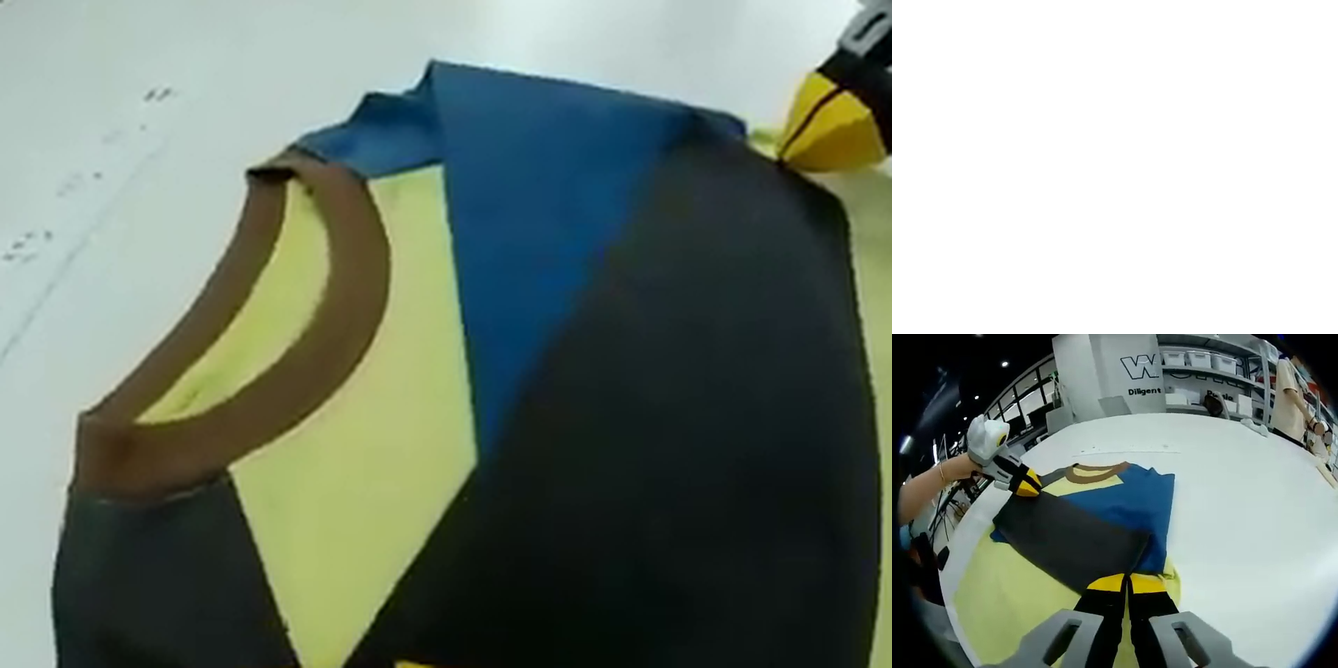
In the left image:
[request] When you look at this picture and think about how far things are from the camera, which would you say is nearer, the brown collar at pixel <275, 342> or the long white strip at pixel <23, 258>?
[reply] brown collar
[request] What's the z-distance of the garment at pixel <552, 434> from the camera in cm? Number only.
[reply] 15.1
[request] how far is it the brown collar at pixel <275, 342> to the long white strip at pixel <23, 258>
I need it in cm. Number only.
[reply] 13.8
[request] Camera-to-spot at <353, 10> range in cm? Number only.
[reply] 35.3
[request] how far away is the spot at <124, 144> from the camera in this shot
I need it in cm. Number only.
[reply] 25.7
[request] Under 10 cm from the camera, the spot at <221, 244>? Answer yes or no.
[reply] no
